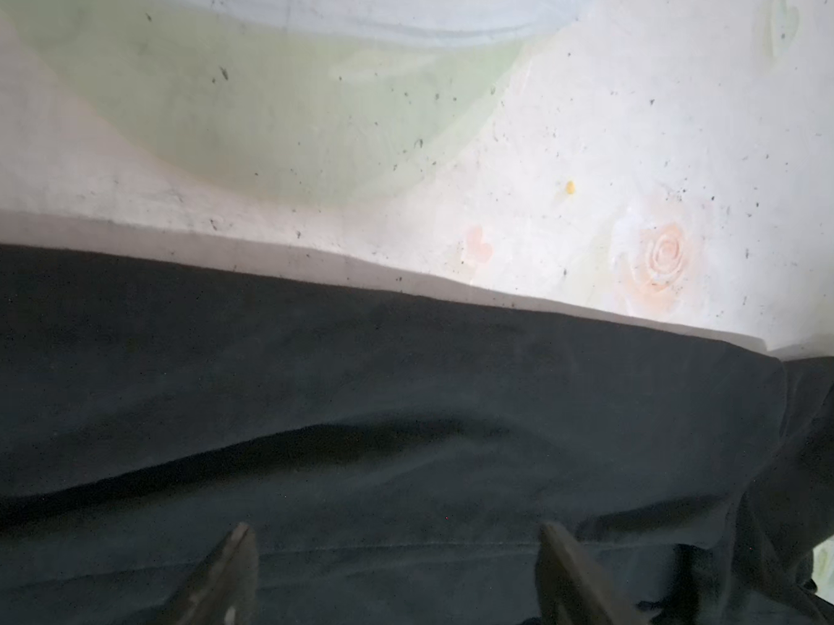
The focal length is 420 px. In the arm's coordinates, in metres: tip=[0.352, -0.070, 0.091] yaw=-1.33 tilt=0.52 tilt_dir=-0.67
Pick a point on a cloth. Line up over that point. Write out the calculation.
Cloth: pixel (73, 409)
Spot straight below the gripper: (316, 429)
Gap right in the image ≈ -0.074 m
Gap up in the image ≈ 0.018 m
Image right, in the arm's axes = (cos(yaw), sin(yaw)) = (cos(-1.33), sin(-1.33)) = (0.238, -0.971)
Image up, in the arm's axes = (-sin(yaw), cos(yaw)) = (0.971, 0.238)
Move = gap right * image right + gap up * image up = -0.074 * (0.238, -0.971) + 0.018 * (0.971, 0.238) = (0.000, 0.076) m
Target = tip + move = (0.352, -0.070) + (0.000, 0.076) = (0.352, 0.006) m
Length of the move = sqrt(0.000^2 + 0.076^2) = 0.076 m
Lined up already (within 0.02 m)? 0.076 >= 0.02, so no
